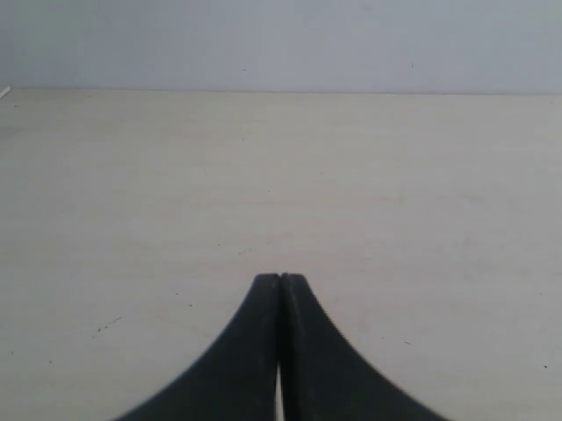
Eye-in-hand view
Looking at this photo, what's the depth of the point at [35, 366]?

291 millimetres

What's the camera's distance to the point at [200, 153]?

524 millimetres

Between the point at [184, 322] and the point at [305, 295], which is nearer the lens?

The point at [305, 295]

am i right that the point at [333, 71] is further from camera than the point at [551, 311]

Yes

